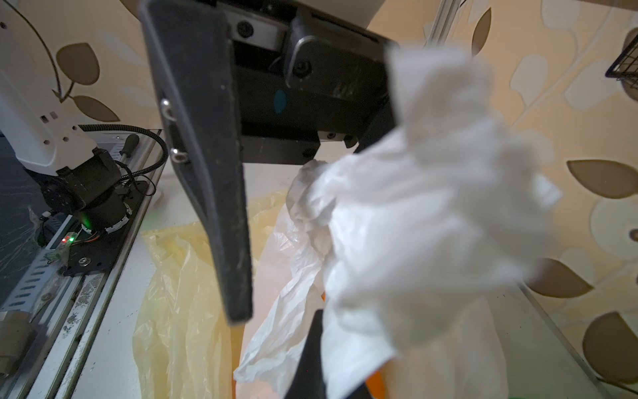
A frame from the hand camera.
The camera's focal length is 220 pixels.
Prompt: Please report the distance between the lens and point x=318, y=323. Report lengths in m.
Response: Maybe 0.082 m.

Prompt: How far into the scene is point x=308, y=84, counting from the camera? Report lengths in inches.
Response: 3.9 in or so.

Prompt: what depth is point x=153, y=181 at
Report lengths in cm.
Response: I'd estimate 52.0 cm.

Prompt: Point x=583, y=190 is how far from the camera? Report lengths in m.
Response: About 0.356 m.

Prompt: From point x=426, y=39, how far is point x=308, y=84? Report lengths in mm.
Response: Around 700 mm.

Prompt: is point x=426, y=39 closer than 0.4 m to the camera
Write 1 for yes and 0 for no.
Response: 0

